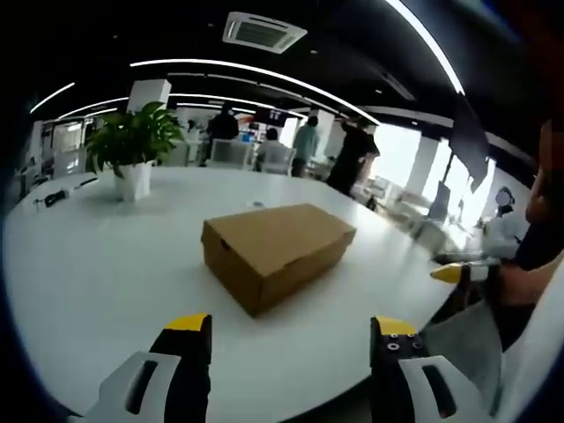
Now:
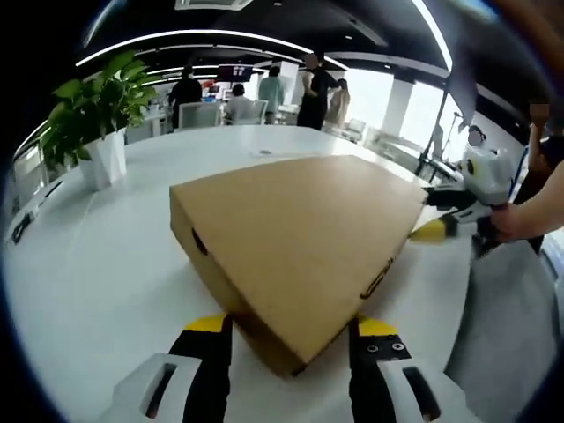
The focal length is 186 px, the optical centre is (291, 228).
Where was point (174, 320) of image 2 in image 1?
[141, 290]
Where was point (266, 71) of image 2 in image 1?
[304, 118]
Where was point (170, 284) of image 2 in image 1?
[148, 273]
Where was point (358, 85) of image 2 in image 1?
[387, 141]
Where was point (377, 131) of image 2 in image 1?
[401, 190]
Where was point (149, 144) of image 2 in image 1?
[174, 174]
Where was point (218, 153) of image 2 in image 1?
[221, 198]
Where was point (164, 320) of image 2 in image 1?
[136, 288]
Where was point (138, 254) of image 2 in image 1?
[138, 253]
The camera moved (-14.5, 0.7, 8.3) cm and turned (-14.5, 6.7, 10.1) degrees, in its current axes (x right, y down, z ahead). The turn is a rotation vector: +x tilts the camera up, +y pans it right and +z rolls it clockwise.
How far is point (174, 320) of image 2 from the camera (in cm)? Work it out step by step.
Same point in image 1: (141, 290)
Lens distortion: too large to triangulate
Depth ≈ 12.9 cm
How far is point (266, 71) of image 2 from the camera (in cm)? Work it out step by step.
Same point in image 1: (304, 118)
Lens distortion: too large to triangulate
Depth ≈ 459.7 cm
